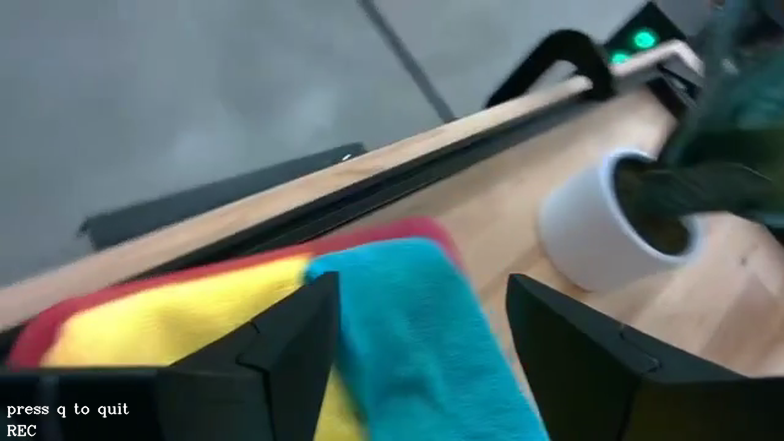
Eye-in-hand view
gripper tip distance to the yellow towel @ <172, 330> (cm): 10.5
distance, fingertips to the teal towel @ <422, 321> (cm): 8.1
